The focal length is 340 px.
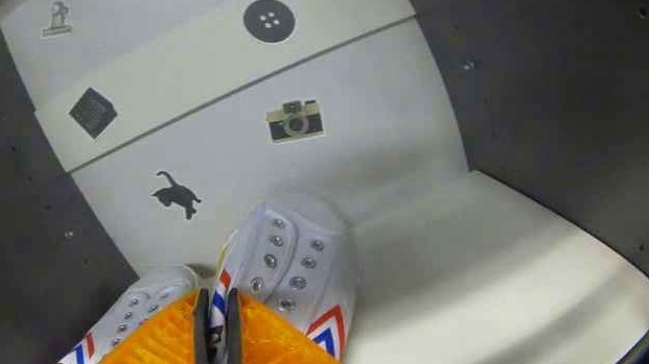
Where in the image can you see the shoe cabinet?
(519,292)

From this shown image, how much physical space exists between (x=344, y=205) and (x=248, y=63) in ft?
0.503

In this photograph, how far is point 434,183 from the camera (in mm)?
299

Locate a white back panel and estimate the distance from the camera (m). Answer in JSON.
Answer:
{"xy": [216, 40], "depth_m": 0.229}

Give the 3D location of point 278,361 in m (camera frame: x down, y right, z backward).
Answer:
(0.065, -0.010, -0.095)

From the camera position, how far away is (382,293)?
0.220 metres

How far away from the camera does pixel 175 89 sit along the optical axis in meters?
0.236

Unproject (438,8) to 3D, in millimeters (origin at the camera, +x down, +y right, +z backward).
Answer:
(-138, 93, -212)

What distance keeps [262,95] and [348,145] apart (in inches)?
3.22

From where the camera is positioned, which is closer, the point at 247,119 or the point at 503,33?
the point at 503,33

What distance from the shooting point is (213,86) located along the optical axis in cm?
24.1

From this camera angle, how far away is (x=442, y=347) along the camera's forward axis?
0.164 metres

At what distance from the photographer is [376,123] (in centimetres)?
27.1

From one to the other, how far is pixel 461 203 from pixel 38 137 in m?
0.366

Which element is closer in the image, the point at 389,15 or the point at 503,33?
the point at 503,33

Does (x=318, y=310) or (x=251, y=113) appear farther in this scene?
(x=251, y=113)

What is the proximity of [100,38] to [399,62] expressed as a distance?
0.807ft

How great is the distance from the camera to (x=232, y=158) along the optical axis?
0.862 ft

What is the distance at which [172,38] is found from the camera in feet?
0.729
